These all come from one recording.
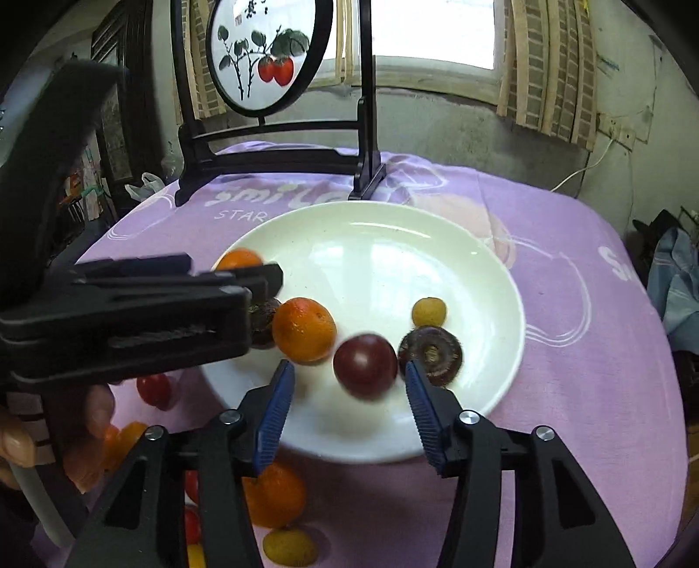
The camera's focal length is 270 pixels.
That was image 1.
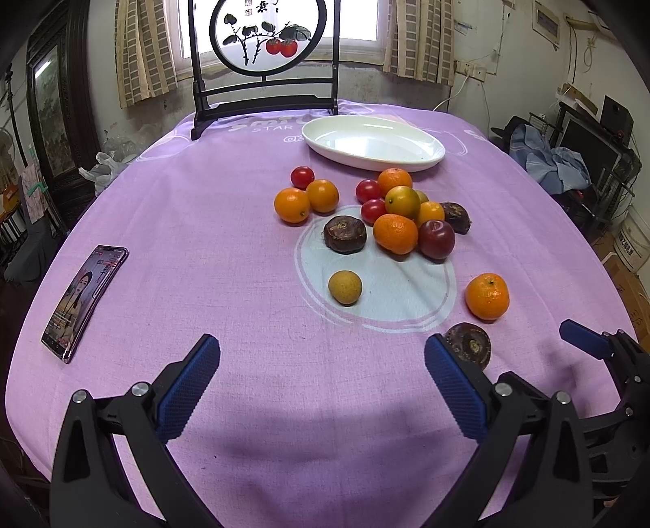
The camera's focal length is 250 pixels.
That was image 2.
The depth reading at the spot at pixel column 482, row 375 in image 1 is 157 mm.
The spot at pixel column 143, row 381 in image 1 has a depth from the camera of 147 mm.
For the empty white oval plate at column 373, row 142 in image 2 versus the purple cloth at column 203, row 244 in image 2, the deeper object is the empty white oval plate.
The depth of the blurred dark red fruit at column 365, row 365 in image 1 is 142 mm.
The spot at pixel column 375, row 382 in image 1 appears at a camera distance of 142 mm.
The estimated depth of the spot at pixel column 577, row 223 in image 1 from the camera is 295 mm.
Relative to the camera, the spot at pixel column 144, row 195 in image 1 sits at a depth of 888 mm.
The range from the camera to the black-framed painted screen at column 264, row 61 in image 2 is 430 mm.
